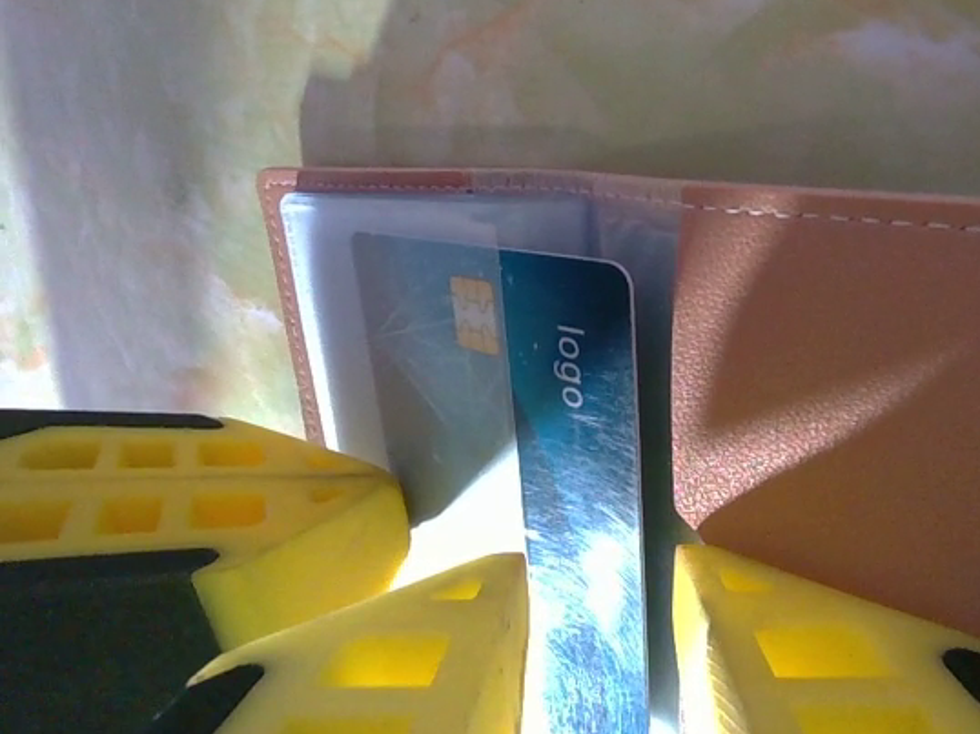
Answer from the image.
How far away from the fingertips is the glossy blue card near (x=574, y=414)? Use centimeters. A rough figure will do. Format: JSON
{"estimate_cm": 2}

